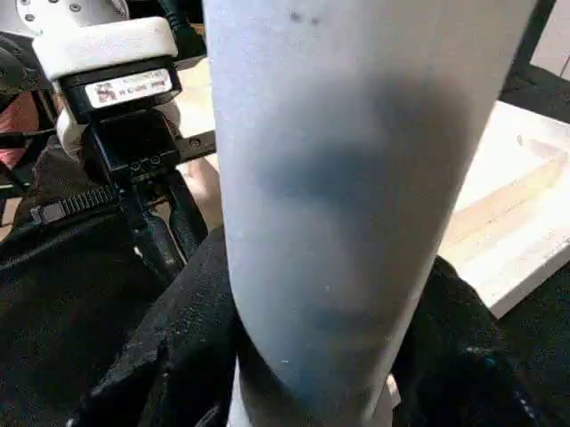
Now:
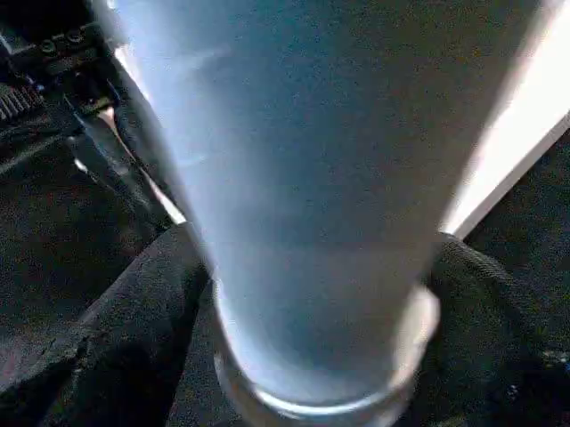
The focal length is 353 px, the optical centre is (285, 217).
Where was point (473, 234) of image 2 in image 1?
hidden
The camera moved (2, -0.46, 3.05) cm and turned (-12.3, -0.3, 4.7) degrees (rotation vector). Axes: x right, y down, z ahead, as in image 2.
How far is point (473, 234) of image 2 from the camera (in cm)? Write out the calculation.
In image 1: hidden, so can't triangulate
Estimated depth ≈ 18.1 cm
